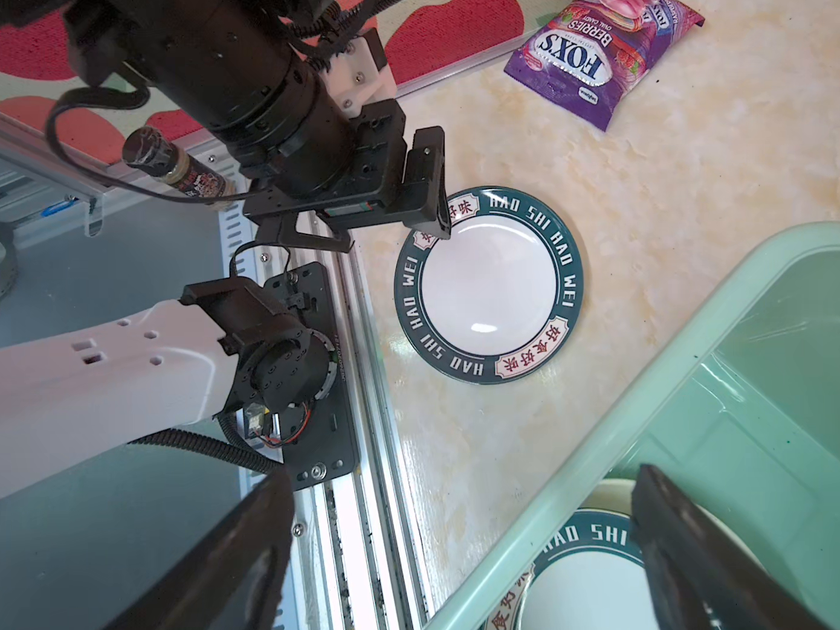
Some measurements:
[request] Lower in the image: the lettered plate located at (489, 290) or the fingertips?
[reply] the fingertips
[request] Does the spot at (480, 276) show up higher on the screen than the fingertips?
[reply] yes
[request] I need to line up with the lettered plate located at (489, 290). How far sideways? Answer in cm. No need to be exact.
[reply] 3 cm to the right
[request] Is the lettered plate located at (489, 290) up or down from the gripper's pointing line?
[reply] down
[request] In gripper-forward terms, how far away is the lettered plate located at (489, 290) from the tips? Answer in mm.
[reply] 281 mm
